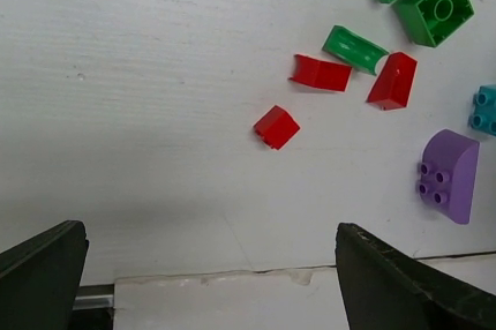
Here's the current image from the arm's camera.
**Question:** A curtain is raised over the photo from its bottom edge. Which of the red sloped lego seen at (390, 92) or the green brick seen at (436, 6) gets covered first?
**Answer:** the red sloped lego

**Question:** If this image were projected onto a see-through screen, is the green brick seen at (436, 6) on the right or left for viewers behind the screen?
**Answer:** left

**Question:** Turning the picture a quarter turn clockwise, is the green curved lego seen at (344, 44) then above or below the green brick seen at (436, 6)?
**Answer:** above

